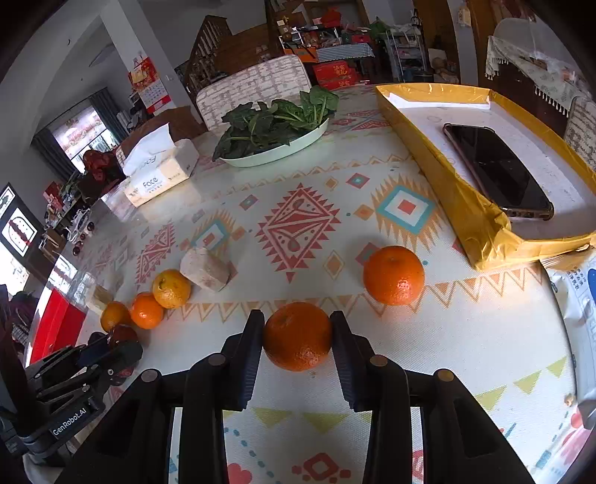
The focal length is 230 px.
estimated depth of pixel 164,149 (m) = 0.33
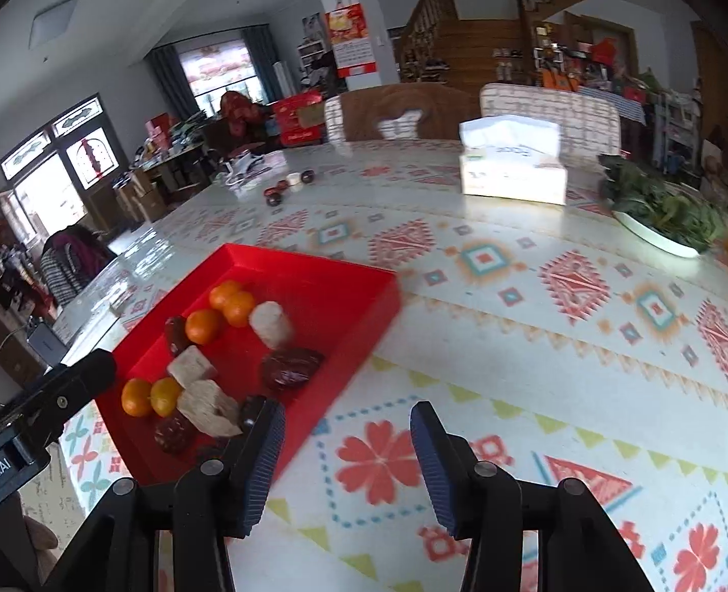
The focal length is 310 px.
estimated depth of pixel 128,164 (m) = 3.65
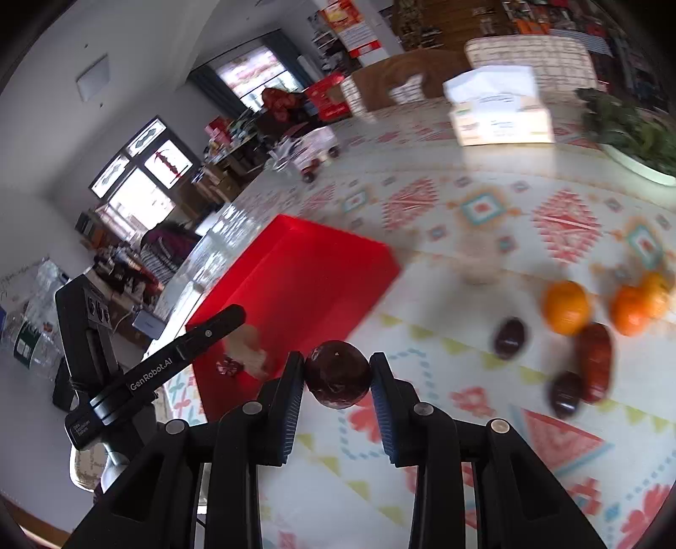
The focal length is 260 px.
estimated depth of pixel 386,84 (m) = 0.68
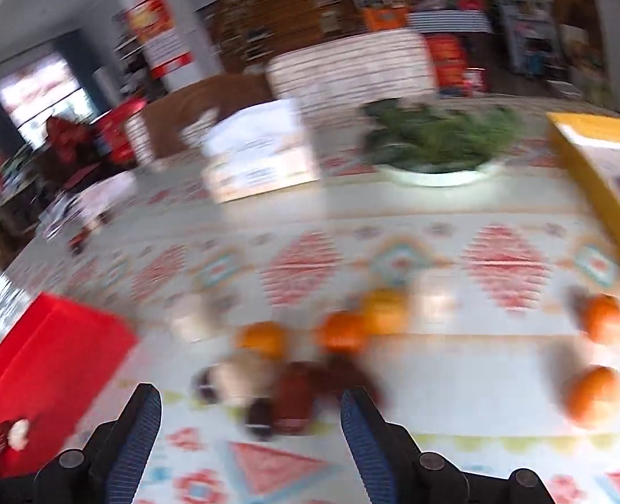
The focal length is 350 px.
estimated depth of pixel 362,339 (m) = 0.22
